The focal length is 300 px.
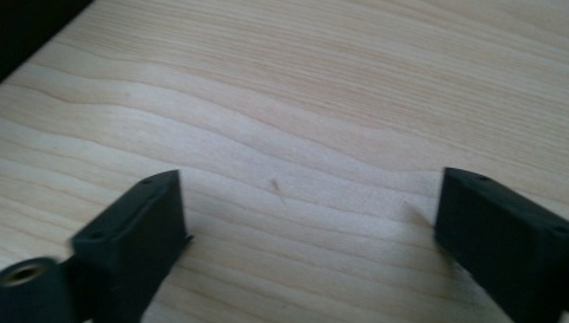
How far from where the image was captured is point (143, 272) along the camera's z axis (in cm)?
6.4

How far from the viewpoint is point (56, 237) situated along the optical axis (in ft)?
0.325

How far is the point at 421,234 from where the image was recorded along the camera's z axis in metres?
0.100

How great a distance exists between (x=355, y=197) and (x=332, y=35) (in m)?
0.084

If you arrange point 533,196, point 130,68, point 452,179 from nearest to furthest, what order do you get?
point 452,179 < point 533,196 < point 130,68

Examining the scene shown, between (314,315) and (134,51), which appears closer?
(314,315)

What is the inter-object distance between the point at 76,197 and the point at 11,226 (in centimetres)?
2.1

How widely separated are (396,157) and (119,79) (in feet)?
0.398

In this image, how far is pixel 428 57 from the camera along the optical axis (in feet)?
0.456

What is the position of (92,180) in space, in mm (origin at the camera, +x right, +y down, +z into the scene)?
(-70, 7, 108)

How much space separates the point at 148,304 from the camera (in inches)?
2.63

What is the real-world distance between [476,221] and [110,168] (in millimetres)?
118

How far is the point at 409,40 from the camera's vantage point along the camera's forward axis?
0.145 meters

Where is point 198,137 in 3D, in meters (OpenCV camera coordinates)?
(-0.033, -0.009, 0.117)

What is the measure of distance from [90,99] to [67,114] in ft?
0.035

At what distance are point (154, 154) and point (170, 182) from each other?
4.3 centimetres

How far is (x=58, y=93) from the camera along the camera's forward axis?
128 millimetres

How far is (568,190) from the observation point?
108 mm

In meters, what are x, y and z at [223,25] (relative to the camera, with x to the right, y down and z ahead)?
(-0.030, -0.067, 0.149)

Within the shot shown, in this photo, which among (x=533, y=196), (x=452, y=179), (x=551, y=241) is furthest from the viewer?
(x=533, y=196)

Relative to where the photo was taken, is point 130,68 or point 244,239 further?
point 130,68

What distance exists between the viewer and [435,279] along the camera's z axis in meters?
0.093

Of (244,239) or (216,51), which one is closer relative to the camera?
(244,239)
